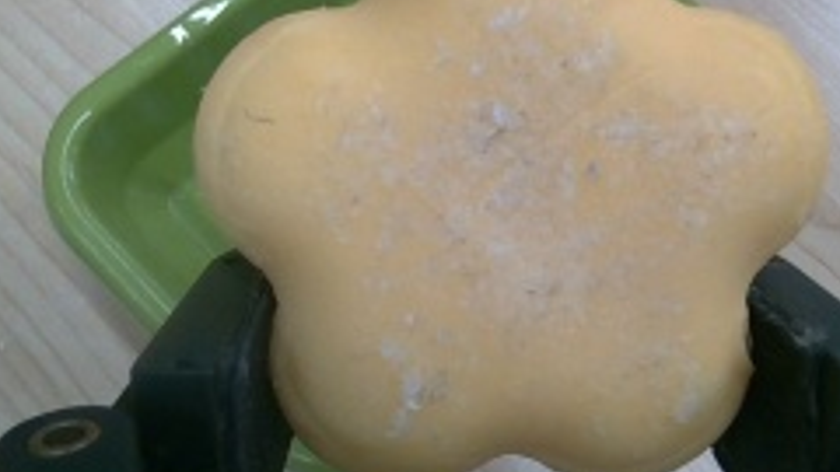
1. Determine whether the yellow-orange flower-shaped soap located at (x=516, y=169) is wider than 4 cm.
yes
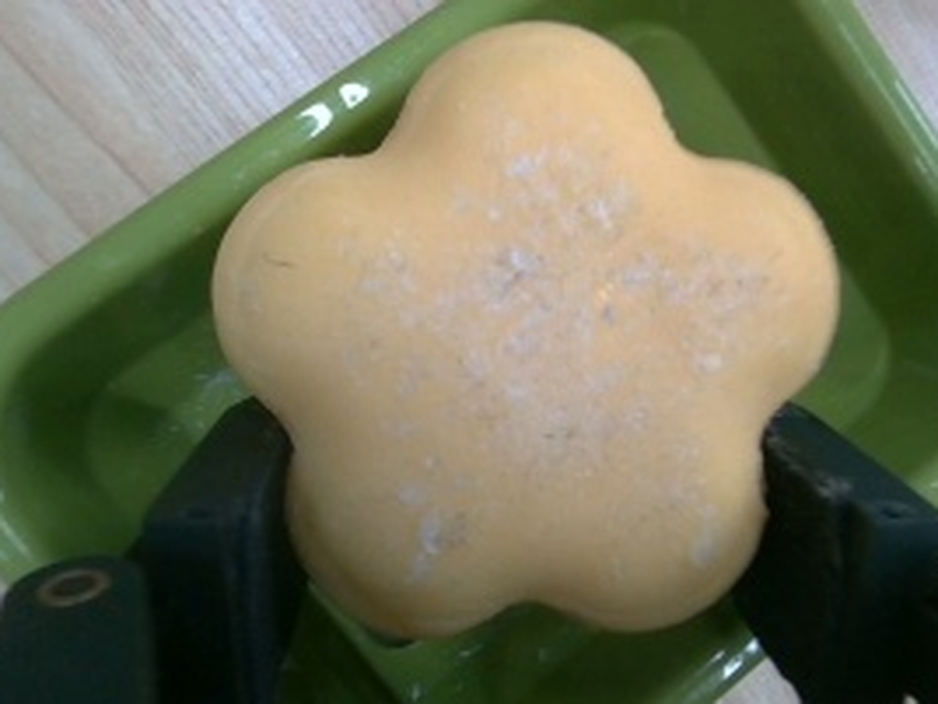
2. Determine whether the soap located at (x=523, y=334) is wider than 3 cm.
yes
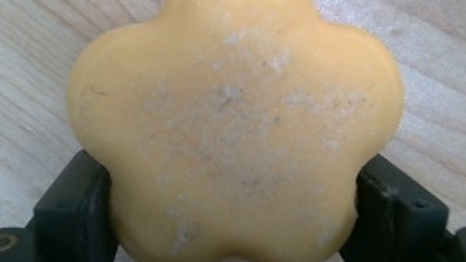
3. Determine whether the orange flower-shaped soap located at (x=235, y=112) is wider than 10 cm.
no
